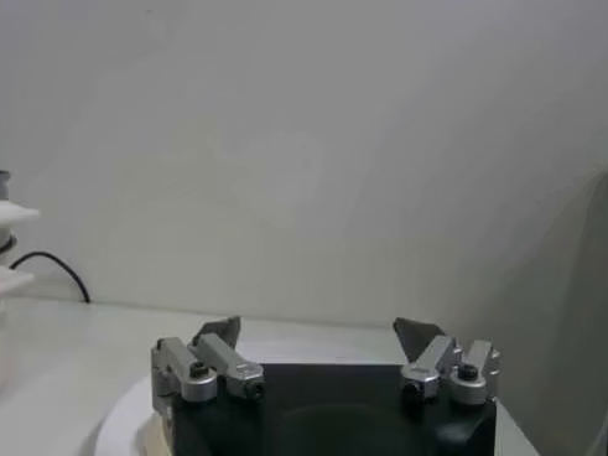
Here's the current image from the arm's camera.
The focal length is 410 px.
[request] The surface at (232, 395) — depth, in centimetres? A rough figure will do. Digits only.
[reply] 14
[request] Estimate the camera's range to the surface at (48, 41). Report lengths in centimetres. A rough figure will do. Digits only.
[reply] 61
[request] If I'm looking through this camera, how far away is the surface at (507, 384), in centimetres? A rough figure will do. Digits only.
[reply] 66
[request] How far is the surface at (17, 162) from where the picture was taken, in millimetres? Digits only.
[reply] 645
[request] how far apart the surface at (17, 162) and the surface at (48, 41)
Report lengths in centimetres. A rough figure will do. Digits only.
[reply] 20
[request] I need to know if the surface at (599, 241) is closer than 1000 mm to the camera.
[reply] Yes.
